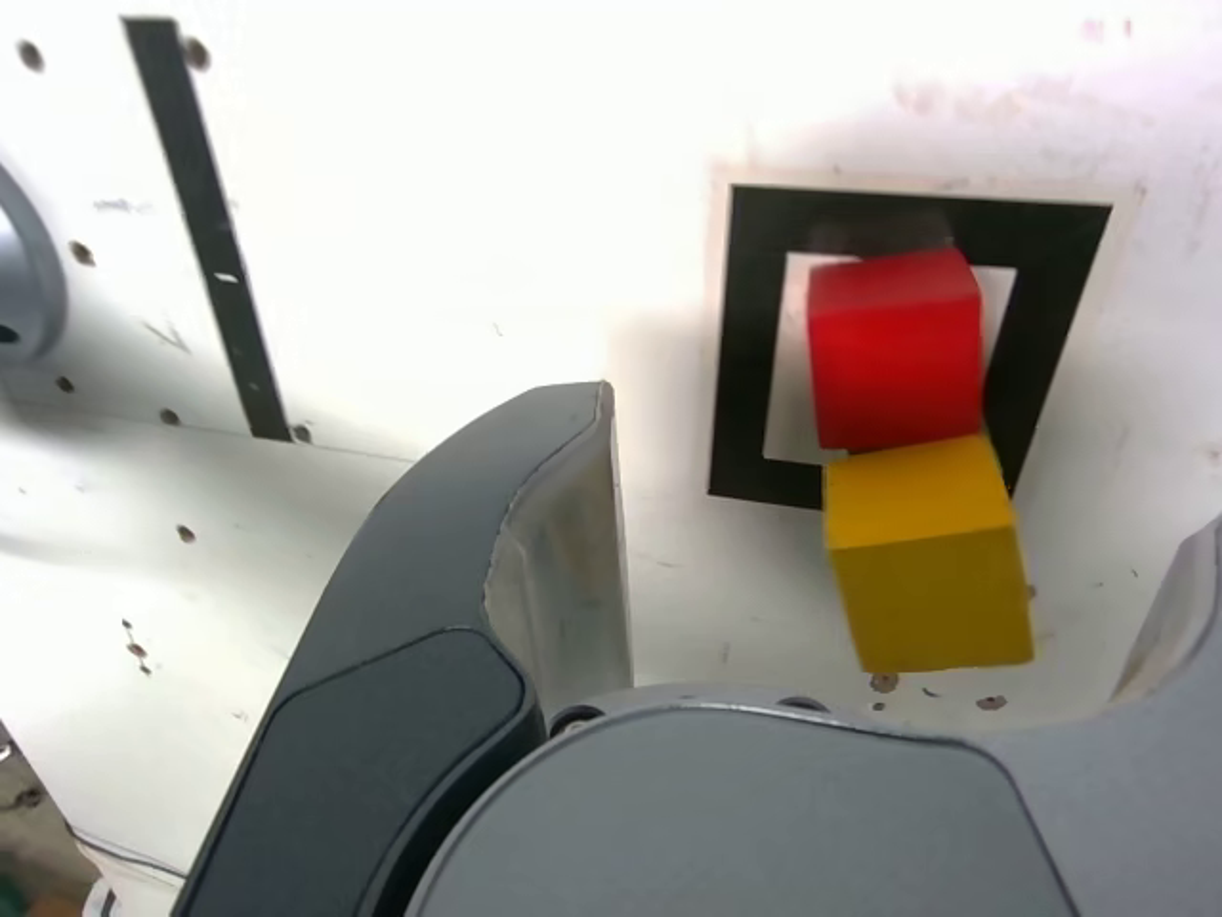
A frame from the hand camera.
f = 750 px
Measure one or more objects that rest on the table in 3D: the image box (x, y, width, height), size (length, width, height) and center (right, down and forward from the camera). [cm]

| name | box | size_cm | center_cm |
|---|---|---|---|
| yellow cube | [823, 436, 210, 236] | [4.6, 3.9, 7.9] | [8.3, 1.3, 20.4] |
| red cube | [808, 248, 175, 203] | [3.9, 3.9, 4.3] | [7.5, -3.2, 20.0] |

